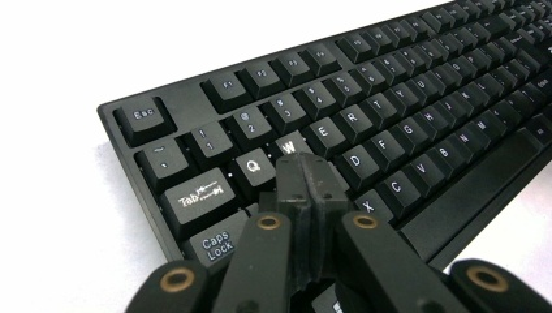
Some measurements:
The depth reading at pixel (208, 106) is 12.5 centimetres.
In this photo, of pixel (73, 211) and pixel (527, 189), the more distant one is pixel (527, 189).
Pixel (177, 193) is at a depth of 10.0 centimetres.
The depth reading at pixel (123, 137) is 10.9 centimetres.
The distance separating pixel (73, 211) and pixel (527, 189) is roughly 23.5 centimetres.
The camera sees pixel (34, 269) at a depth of 9.6 centimetres.
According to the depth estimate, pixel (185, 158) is 10.8 centimetres from the camera.
